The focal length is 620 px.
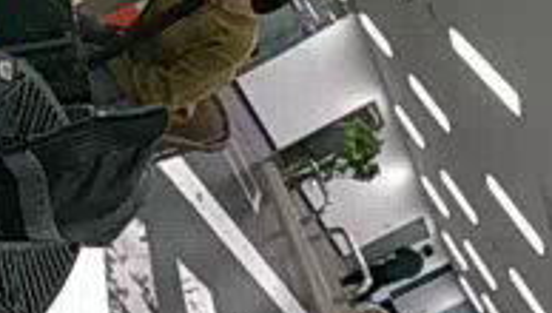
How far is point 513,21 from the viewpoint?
4851 mm

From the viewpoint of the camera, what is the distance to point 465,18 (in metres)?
5.772

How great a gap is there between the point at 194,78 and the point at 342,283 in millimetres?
6352

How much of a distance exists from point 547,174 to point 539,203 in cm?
71.0

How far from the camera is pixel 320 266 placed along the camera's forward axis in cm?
792.5

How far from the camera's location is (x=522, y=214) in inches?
273.18

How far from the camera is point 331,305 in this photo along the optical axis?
7435mm

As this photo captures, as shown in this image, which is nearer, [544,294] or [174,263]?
[174,263]

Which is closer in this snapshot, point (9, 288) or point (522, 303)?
point (9, 288)

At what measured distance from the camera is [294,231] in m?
7.736

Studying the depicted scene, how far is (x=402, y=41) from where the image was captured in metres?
8.202

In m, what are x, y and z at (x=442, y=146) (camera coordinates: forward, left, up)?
(8.129, -2.178, 0.123)

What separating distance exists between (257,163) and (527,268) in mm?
3543

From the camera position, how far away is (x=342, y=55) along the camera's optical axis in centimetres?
810.3

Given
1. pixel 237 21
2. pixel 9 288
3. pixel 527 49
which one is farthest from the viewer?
pixel 527 49

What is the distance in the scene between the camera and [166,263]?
324.8 centimetres

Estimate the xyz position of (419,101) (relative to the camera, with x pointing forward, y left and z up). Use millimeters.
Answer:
(8105, -1866, 714)

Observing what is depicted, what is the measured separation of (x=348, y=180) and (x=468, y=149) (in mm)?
1620

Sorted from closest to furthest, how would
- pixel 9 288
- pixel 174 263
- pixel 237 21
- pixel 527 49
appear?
pixel 9 288 < pixel 237 21 < pixel 174 263 < pixel 527 49

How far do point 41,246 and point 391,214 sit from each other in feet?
28.178

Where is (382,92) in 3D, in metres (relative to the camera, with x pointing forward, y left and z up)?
(8.280, -1.413, 0.842)

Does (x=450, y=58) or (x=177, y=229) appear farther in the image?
(x=450, y=58)

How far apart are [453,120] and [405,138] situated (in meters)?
0.792
